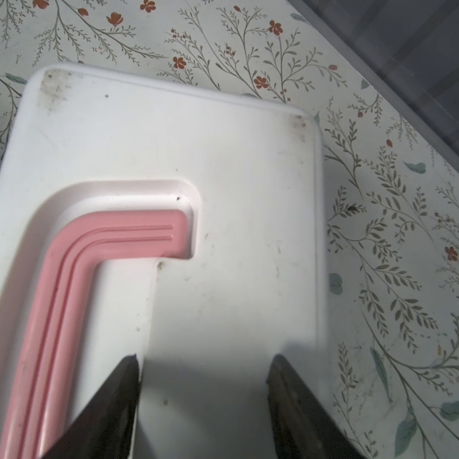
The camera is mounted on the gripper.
Distance from the fingertips to the pink handle seen at (103, 236): 60 millimeters.
